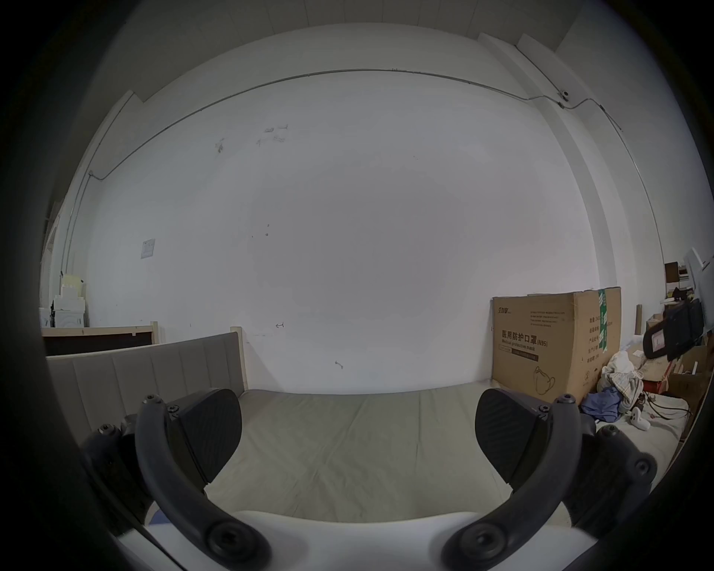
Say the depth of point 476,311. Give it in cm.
111.0 cm.
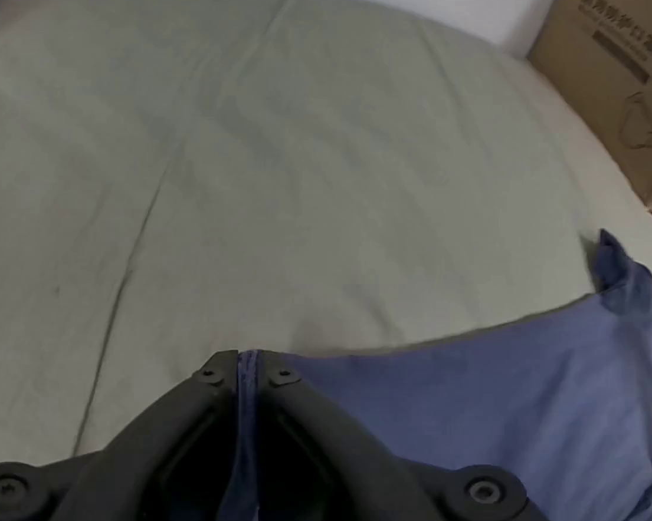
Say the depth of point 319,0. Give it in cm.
53.0 cm.
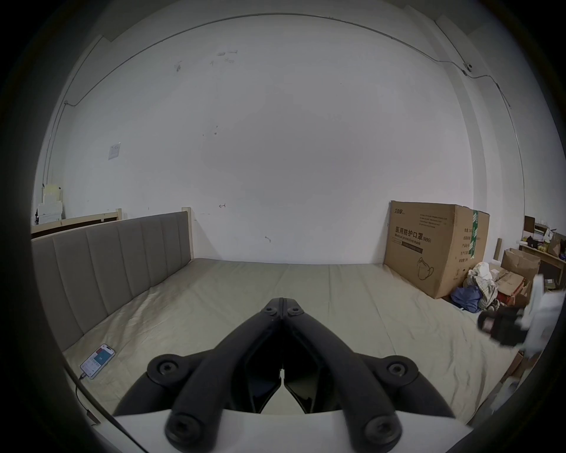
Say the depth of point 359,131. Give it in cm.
104.1 cm.
